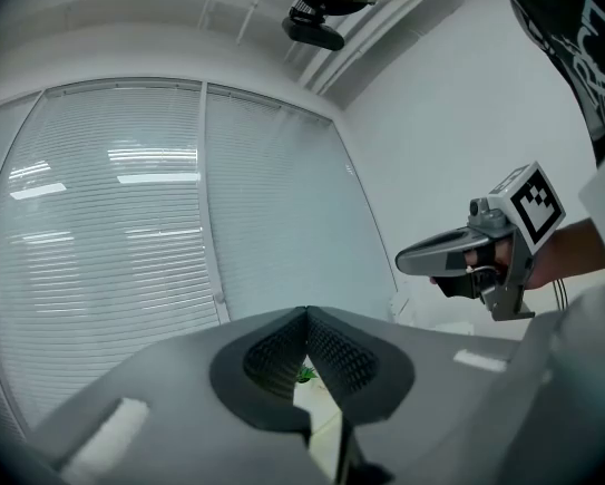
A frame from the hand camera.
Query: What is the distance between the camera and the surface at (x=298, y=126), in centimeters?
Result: 103.8 centimeters.
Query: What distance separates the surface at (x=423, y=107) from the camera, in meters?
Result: 0.896 meters.
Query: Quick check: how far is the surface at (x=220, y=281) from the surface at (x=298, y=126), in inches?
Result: 43.5 inches.
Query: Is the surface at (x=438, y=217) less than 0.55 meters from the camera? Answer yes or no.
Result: No.
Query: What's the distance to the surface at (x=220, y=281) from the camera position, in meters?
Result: 0.558 meters.
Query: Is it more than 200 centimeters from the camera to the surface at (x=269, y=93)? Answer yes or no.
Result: No.
